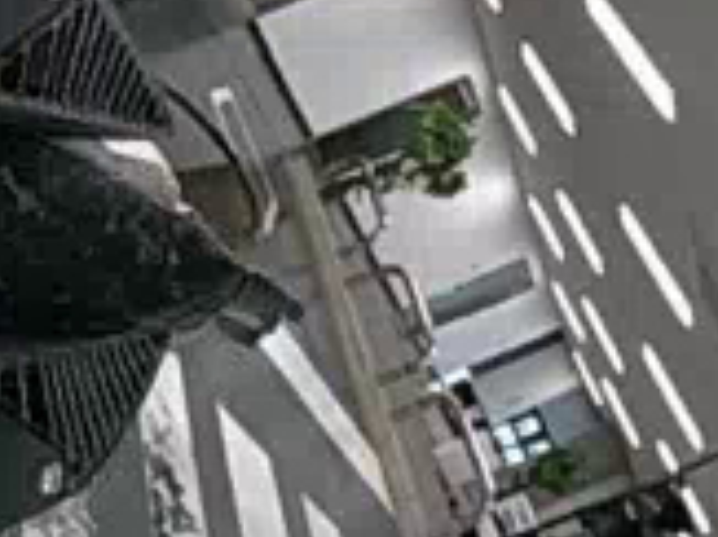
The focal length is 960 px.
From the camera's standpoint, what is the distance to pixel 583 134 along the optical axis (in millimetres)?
7788

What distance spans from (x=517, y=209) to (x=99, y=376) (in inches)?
349.75

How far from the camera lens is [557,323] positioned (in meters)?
9.12

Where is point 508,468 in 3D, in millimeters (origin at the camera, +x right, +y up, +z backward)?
(1395, -1839, -8789)

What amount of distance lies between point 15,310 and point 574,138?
7.95 m

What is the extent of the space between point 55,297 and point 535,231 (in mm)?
8989

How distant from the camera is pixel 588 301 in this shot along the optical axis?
8.76 meters

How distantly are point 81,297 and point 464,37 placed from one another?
28.306 feet

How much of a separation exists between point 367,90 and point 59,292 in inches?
335.18

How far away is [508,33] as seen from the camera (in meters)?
8.16

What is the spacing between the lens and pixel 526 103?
324.71 inches

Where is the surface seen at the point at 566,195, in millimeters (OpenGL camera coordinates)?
(1846, 647, -8330)

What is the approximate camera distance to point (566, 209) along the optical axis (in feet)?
27.86

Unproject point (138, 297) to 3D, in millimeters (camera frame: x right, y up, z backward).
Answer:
(-41, -5, -189)

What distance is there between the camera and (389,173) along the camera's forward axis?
8.38 metres

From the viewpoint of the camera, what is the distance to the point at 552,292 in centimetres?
911.7

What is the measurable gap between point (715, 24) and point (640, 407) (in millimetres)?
4818

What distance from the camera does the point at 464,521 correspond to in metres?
7.75
